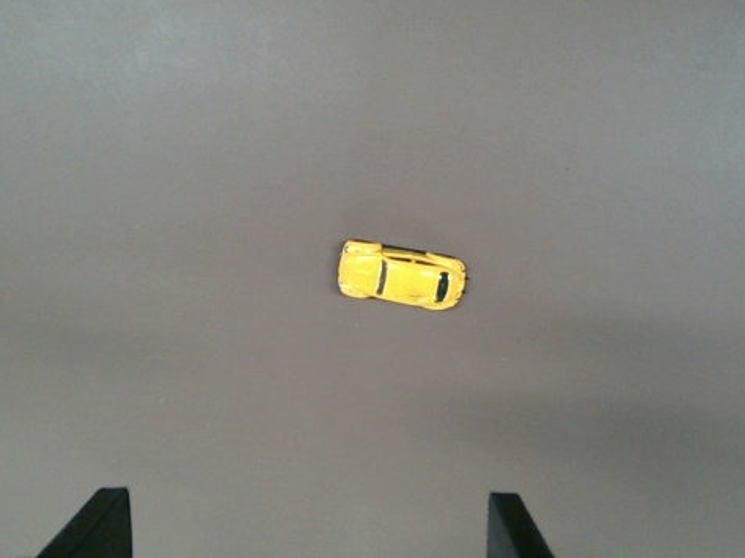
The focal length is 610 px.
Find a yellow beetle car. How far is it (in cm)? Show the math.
Pixel: (384, 272)
Edges: (340, 266), (464, 285)
Apparent size = sqrt((464 - 340)^2 + (285 - 266)^2) = 125 px
Physical size ≈ 10.5 cm
Depth = focal length * physical size / apparent size = 610 * 10.5 / 125 = 51.2 cm
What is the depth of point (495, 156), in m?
0.501
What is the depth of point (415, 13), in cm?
48.1
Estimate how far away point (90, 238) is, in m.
0.539
